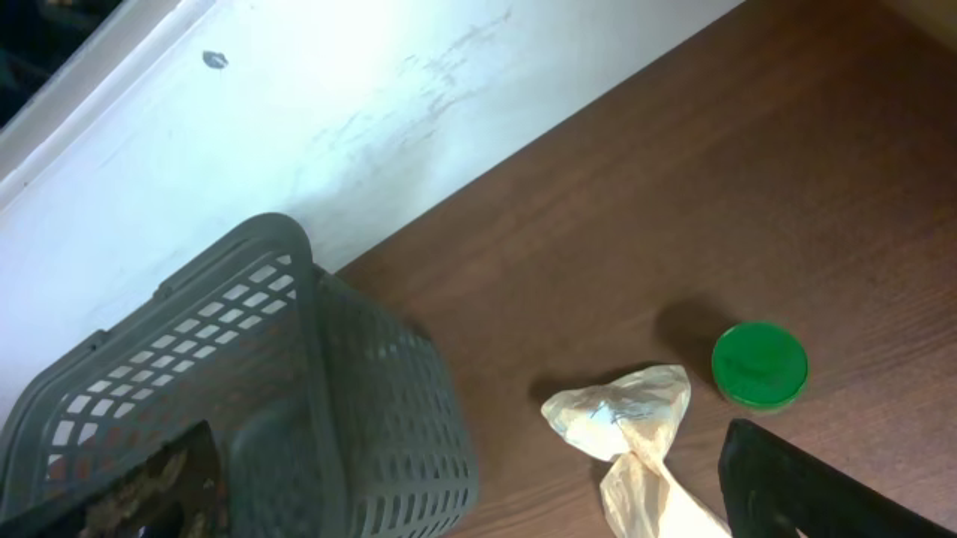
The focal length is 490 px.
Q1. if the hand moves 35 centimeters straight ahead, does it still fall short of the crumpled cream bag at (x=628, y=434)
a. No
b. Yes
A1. a

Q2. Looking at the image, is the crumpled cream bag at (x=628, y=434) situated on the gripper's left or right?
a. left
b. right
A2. b

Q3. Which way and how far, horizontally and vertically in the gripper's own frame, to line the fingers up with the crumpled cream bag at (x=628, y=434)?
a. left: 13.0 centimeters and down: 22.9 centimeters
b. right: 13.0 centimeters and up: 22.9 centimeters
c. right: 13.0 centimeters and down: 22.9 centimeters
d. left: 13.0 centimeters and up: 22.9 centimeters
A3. c

